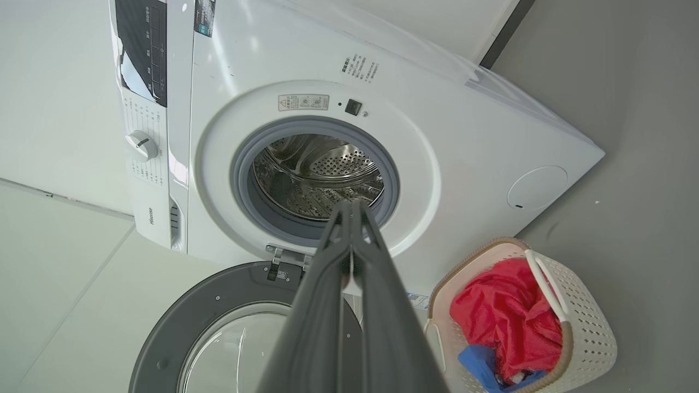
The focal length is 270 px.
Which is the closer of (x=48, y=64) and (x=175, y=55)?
(x=175, y=55)

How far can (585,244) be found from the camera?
48.2cm

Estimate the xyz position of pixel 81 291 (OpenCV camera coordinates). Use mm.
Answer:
(-1075, 402, 1047)

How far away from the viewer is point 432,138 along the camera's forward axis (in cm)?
44.4

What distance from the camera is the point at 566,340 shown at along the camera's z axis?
1.081ft

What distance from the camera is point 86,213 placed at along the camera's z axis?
1.331m

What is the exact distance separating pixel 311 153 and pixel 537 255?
2.280 ft

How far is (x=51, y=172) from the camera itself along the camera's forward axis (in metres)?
1.257

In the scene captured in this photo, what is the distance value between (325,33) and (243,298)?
0.532m

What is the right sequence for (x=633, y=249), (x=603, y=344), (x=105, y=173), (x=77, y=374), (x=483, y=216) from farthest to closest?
(x=105, y=173) → (x=77, y=374) → (x=483, y=216) → (x=633, y=249) → (x=603, y=344)

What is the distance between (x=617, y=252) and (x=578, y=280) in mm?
77

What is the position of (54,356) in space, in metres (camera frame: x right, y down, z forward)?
(-1.014, 0.571, 0.867)

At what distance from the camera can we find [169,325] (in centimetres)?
52.0

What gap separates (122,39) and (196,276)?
111.7cm

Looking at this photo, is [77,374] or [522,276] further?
[77,374]

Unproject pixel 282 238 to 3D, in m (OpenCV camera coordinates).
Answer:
(-0.154, 0.108, 0.645)

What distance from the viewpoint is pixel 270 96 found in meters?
0.423

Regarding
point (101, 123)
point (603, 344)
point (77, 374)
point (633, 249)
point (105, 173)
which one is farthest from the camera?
point (105, 173)

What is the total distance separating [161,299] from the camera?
112.5 centimetres

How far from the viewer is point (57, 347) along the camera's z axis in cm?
88.7

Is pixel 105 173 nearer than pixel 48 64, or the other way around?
pixel 48 64

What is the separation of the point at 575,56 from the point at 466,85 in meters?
0.455

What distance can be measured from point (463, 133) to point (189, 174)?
49.5 centimetres
